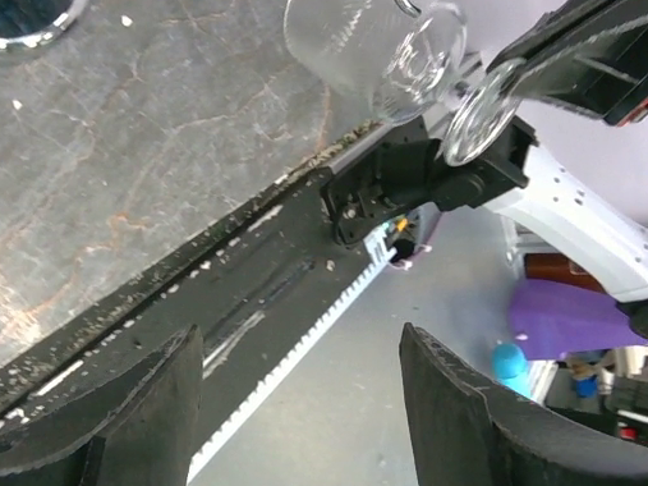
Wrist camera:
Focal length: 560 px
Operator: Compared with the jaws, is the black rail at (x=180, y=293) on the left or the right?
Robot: left
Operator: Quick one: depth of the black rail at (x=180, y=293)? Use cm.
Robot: 39.9 cm
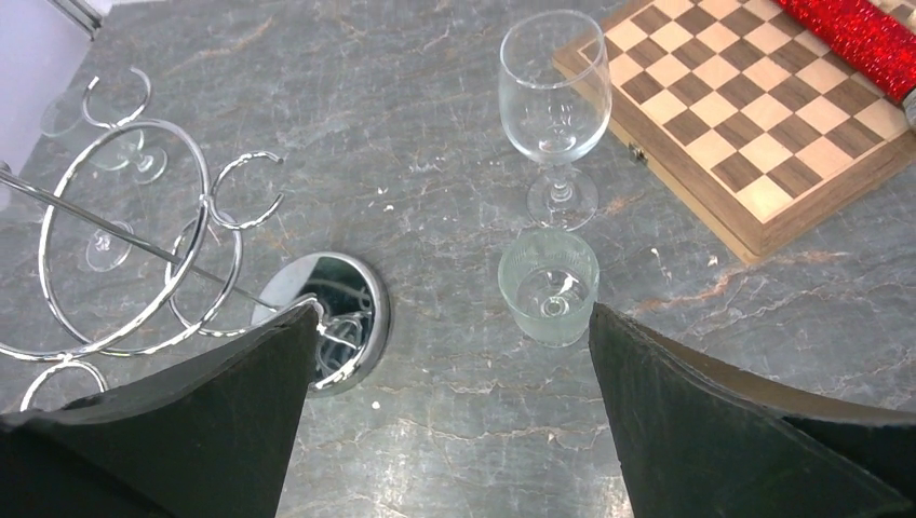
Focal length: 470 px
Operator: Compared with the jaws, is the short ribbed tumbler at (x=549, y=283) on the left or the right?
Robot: right
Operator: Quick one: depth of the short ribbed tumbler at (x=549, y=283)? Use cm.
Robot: 42.9 cm
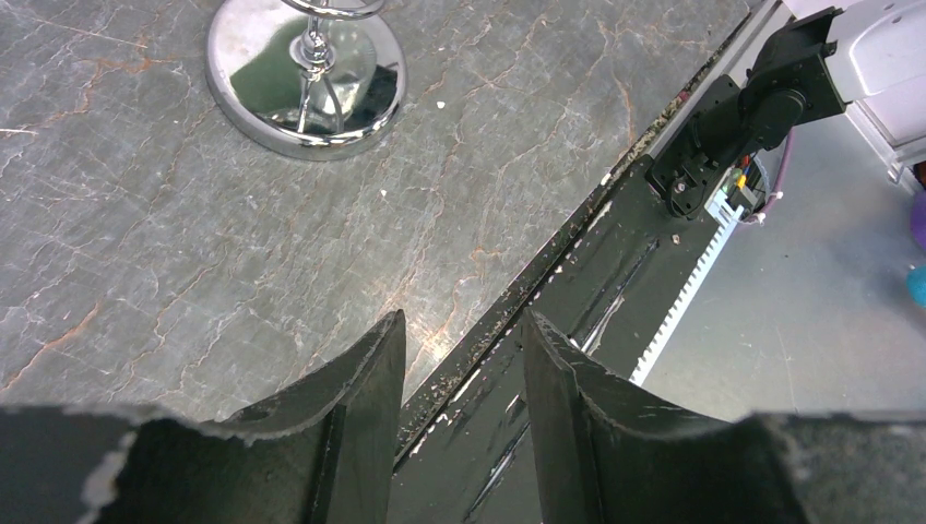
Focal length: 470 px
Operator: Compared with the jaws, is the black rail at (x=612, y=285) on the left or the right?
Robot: right
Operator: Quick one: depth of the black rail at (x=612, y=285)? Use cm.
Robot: 43.0 cm
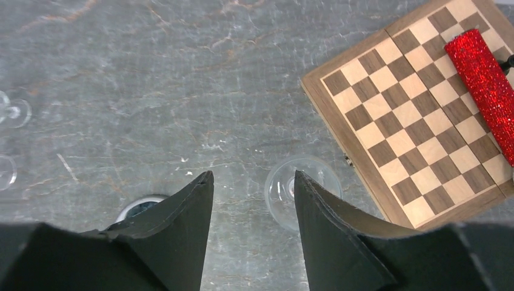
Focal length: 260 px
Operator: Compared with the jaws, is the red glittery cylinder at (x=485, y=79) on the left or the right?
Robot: right
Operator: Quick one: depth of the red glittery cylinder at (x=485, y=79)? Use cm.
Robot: 33.5 cm
